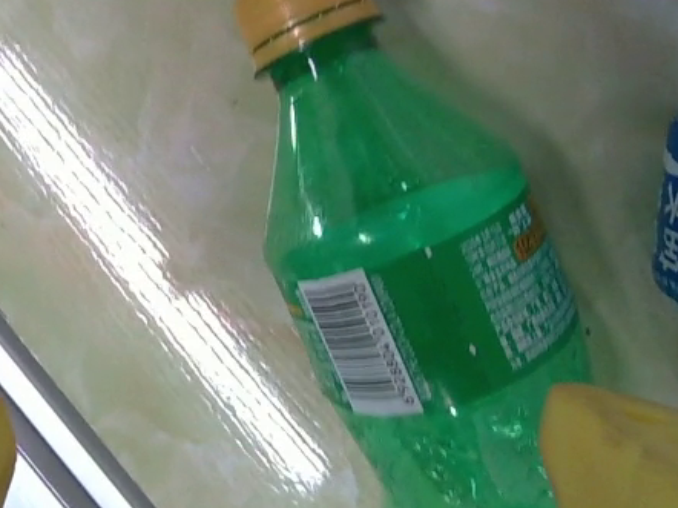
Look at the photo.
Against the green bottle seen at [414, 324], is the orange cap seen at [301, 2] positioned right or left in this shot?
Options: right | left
left

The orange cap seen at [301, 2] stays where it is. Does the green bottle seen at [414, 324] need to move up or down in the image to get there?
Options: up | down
up

